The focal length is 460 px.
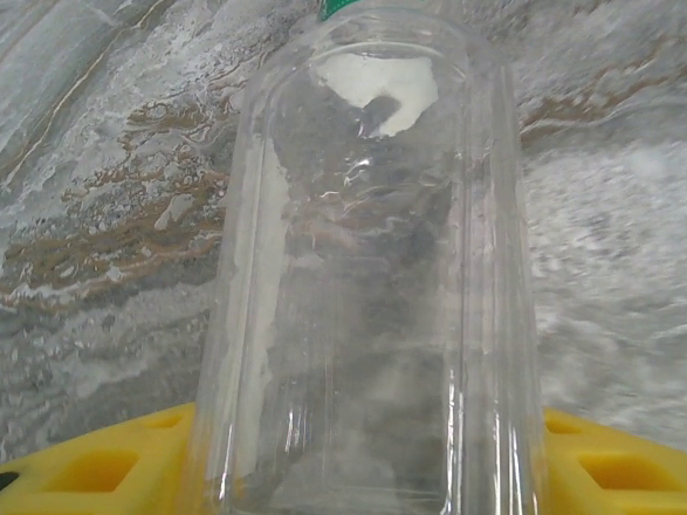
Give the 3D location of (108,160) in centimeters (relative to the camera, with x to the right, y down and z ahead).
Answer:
(-8.9, -3.6, 17.4)

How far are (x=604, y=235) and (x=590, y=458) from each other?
0.09 m

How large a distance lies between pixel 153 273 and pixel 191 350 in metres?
0.03

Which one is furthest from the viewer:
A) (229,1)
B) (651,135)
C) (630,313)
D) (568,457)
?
(229,1)

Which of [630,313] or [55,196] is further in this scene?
[55,196]

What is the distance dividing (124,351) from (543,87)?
0.548ft

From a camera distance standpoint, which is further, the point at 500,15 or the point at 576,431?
the point at 500,15

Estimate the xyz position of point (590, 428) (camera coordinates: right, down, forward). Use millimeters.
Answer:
(42, 29, 76)

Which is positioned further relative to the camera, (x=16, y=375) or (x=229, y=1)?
(x=229, y=1)

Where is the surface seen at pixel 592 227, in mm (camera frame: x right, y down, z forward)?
(77, -9, 139)

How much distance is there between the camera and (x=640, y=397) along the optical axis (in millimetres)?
119

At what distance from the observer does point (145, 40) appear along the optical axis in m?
0.20

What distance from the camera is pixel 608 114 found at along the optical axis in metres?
0.15

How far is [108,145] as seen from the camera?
0.580 feet

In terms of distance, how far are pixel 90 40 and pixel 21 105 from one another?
40 millimetres

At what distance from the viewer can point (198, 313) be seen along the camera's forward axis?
146 millimetres

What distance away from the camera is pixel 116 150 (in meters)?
0.18

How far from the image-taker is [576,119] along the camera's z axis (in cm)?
15.4

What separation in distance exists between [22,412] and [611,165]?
0.658 feet

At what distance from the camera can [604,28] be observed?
16.7 centimetres

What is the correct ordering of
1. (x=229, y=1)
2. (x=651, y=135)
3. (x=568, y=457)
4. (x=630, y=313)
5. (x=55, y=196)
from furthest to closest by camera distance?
(x=229, y=1) → (x=55, y=196) → (x=651, y=135) → (x=630, y=313) → (x=568, y=457)

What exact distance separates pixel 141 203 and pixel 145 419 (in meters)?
0.10

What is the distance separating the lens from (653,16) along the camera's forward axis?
0.544 feet
